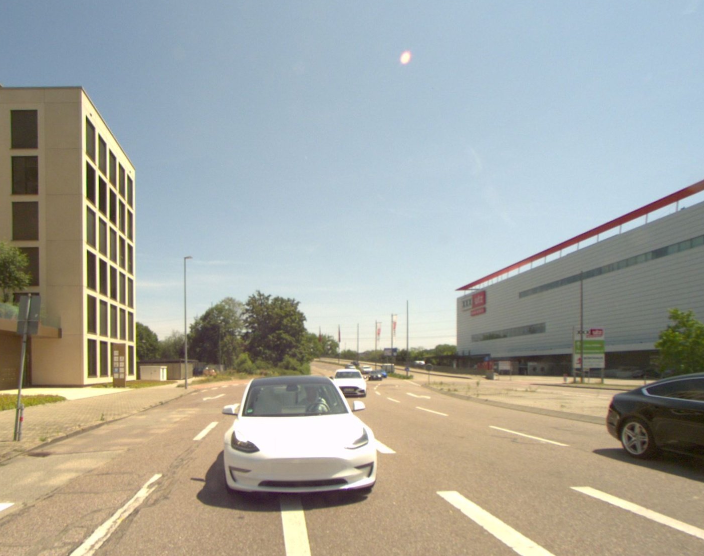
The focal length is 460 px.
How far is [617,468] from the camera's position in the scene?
7739mm

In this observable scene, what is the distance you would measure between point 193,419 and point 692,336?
43.4 metres

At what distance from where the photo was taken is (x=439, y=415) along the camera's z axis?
1545 centimetres

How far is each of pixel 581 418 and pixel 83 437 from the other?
13.8 meters

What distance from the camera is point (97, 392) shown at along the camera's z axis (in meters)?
26.2

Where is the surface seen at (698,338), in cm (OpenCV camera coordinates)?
(2637, 539, 4197)

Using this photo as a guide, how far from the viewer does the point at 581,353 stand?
51151 millimetres

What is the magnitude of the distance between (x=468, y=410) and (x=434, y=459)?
32.5ft

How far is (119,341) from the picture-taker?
39.2 meters

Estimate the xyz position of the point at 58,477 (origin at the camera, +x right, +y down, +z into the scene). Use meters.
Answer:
(-4.95, 3.26, 6.43)

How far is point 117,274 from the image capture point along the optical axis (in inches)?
1595

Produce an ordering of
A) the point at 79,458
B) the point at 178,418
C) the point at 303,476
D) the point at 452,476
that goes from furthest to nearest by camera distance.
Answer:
the point at 178,418 > the point at 79,458 > the point at 452,476 > the point at 303,476

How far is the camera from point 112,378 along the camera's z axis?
36847mm

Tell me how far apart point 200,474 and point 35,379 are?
3218 cm

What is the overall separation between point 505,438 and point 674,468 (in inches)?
132

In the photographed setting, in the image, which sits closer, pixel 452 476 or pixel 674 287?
pixel 452 476

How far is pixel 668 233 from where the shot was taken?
3645 inches

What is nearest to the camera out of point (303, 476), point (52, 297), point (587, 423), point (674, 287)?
point (303, 476)

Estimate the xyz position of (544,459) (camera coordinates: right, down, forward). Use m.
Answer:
(3.26, 3.19, 8.29)

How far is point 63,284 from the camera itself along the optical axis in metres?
31.9

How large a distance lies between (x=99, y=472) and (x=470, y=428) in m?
9.12

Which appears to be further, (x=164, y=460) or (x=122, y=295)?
(x=122, y=295)

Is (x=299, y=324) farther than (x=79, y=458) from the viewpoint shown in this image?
Yes
